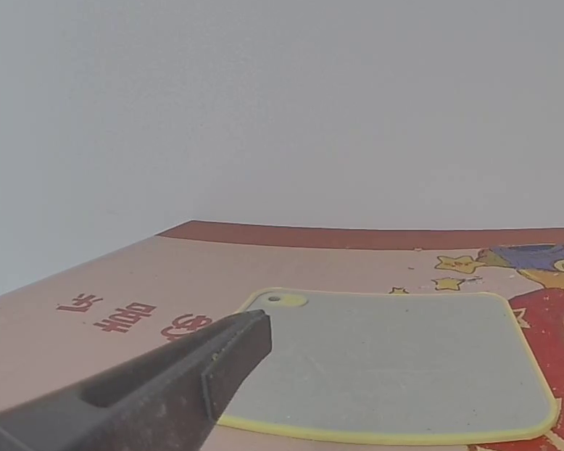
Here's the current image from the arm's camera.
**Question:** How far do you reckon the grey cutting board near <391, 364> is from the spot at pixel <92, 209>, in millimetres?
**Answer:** 782 millimeters

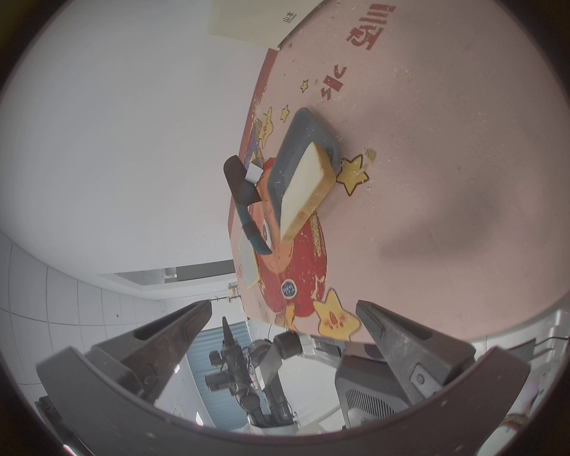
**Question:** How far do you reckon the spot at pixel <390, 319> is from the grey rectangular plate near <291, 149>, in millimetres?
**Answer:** 226 millimeters

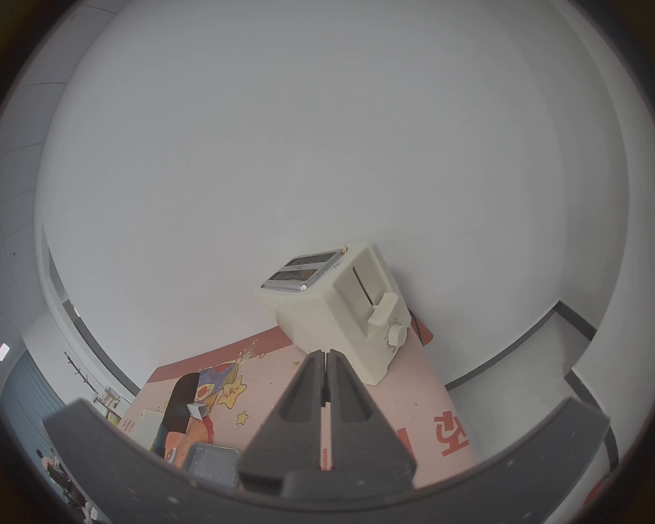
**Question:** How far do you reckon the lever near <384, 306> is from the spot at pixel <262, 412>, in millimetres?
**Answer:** 277 millimeters

